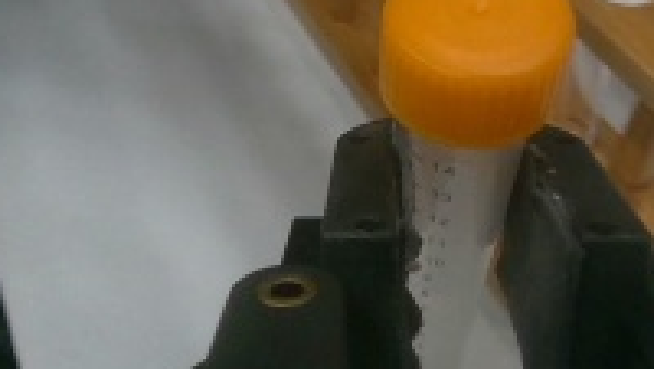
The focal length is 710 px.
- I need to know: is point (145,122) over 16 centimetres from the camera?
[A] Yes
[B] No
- A
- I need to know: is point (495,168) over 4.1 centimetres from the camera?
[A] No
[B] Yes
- B
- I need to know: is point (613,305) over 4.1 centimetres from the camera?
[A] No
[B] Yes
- B
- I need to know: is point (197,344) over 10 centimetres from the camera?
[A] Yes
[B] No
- A
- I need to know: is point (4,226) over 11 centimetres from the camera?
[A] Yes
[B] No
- A
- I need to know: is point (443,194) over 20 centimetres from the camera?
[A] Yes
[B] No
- B
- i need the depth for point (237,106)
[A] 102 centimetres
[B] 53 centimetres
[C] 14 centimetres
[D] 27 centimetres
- D
